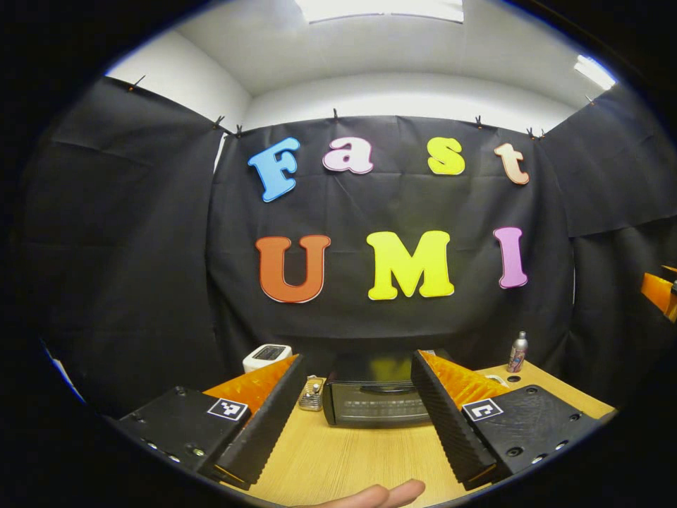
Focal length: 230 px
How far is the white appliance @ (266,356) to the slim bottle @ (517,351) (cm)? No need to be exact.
78
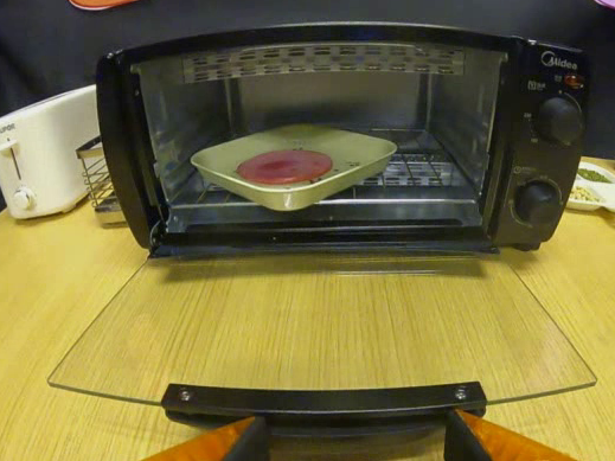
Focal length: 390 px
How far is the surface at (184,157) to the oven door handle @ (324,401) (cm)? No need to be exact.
25
